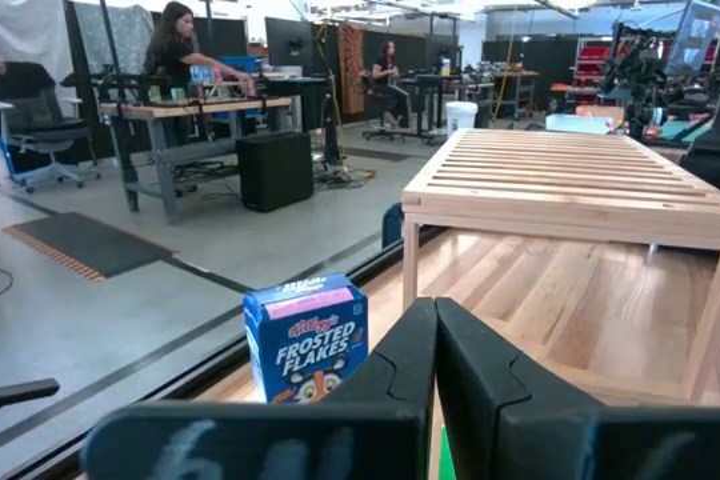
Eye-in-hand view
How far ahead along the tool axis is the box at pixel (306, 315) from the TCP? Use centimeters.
~13.5 cm
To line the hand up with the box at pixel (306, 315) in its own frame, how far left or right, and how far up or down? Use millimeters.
Left: 67 mm; down: 75 mm
